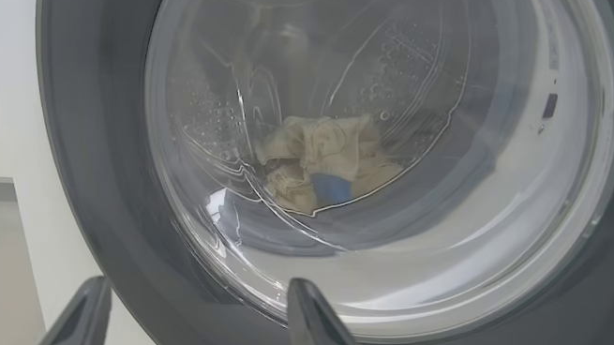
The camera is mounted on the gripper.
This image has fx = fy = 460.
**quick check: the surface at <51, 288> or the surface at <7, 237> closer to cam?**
the surface at <51, 288>

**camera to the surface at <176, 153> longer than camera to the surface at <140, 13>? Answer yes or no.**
yes

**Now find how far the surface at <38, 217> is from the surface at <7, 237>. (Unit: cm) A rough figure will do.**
72 centimetres

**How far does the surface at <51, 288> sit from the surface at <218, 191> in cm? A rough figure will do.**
22 centimetres

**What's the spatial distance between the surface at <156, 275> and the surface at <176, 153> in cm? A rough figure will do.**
12 centimetres

